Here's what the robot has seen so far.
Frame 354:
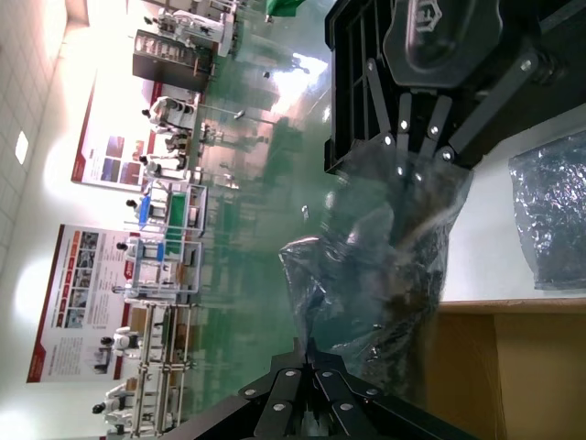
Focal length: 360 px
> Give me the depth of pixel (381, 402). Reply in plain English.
Depth: 0.12 m.
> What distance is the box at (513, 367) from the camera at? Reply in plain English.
Depth: 0.40 m.
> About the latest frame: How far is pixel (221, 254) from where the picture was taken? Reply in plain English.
About 5.06 m from the camera.
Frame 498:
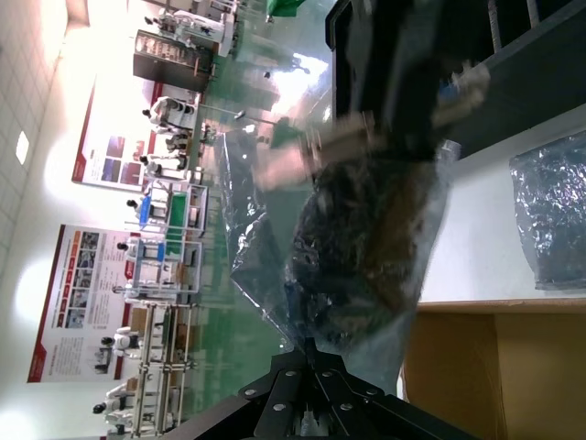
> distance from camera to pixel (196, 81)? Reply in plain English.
Looks like 7.05 m.
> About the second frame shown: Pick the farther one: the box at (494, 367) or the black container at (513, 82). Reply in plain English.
The farther one is the box.
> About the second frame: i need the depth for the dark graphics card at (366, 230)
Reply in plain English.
Depth: 0.17 m.
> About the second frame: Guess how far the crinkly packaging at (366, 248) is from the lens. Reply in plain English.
The depth is 0.17 m.
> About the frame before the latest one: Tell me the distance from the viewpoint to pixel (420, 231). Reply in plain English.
0.19 m or so.
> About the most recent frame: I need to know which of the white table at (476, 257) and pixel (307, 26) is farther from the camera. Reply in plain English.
Pixel (307, 26) sits farther back.
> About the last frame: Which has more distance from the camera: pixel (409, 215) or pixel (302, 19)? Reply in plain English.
I think pixel (302, 19).
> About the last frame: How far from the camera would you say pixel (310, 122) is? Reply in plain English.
Somewhere near 2.87 m.
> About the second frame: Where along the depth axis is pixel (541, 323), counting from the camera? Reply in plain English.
Maybe 0.40 m.
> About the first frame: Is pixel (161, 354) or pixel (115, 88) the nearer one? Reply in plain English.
Pixel (161, 354), I think.
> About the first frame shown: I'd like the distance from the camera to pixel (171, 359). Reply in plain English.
5.75 m.
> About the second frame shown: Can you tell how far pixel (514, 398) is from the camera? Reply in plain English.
It's about 0.41 m away.
